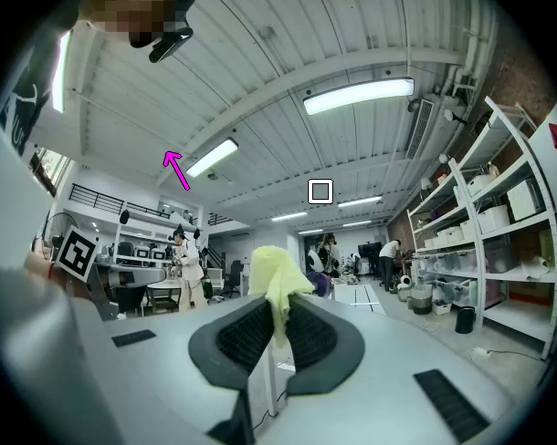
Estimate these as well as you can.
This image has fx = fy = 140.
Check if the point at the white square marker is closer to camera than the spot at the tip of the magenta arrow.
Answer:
Nope.
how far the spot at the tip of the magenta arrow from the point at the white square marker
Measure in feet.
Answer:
About 12.4 feet.
